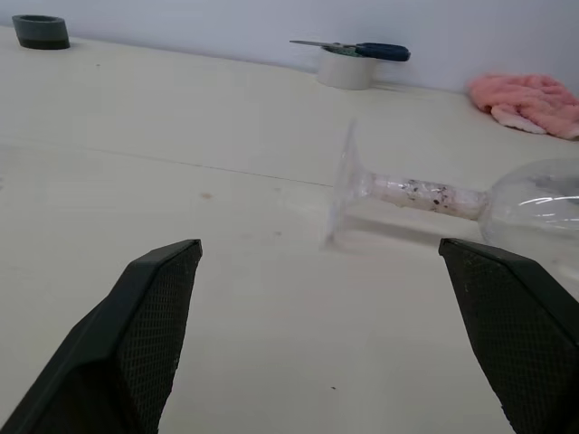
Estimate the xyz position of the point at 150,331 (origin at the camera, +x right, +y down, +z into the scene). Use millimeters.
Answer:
(-25, 21, 67)

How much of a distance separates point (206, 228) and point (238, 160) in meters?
0.097

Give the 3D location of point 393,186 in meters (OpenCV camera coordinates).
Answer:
(0.063, -0.018, 0.205)

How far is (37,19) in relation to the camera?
524 millimetres

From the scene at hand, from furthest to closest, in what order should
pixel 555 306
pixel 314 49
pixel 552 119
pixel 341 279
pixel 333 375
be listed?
pixel 314 49
pixel 552 119
pixel 341 279
pixel 333 375
pixel 555 306

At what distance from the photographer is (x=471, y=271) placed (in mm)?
87

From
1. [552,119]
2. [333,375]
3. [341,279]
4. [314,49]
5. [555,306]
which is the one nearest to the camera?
[555,306]

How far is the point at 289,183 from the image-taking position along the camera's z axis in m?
0.264

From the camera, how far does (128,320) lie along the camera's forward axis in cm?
6.1

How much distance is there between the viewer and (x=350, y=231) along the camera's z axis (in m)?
0.220

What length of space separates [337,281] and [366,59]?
0.442 metres

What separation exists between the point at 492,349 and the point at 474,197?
141 millimetres

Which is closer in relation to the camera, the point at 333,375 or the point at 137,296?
the point at 137,296

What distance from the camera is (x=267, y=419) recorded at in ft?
0.365

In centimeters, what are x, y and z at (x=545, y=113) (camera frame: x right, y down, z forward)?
(35.9, -14.4, 48.2)

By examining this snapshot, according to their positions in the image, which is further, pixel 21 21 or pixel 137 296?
pixel 21 21

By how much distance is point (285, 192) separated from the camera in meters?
0.254

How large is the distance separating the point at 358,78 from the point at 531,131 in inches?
9.89

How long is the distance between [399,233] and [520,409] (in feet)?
0.523

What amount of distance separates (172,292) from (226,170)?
0.200 meters

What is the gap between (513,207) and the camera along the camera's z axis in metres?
0.204

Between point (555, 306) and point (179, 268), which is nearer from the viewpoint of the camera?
point (555, 306)

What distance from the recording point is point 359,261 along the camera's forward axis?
197mm
